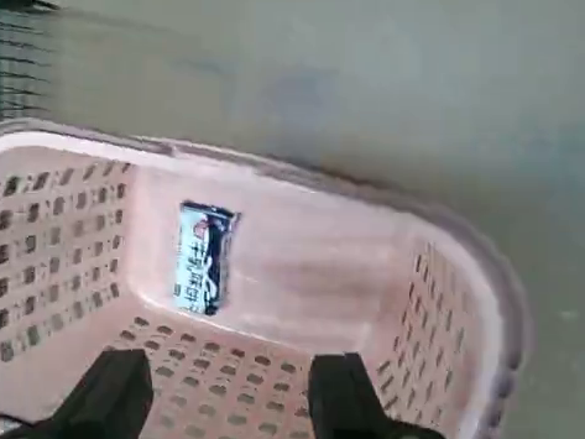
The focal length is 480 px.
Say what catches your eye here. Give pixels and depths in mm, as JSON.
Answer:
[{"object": "pale pink basket", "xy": [335, 275], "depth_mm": 388}, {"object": "small white packet", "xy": [202, 260], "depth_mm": 381}]

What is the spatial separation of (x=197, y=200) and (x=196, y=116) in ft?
0.225

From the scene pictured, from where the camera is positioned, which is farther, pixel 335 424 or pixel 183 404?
pixel 183 404

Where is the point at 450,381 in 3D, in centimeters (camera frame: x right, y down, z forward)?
(7.8, 8.1, 24.2)

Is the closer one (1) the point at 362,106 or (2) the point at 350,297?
(1) the point at 362,106

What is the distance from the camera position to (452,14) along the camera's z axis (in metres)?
0.337

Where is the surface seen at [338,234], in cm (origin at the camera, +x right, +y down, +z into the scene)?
(3.5, 1.2, 38.0)

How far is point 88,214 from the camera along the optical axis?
35.0 centimetres

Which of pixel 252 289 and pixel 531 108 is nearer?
pixel 531 108

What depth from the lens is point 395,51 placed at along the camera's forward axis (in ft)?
1.142

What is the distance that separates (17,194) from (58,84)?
16.6 cm

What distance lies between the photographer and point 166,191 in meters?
0.397

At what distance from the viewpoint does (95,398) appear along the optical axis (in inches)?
4.23

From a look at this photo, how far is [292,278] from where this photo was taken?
39.5 centimetres

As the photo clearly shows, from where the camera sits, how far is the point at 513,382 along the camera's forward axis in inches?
8.30

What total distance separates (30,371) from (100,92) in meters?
0.227

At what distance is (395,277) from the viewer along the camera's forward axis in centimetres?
37.8

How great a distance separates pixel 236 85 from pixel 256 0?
0.064m
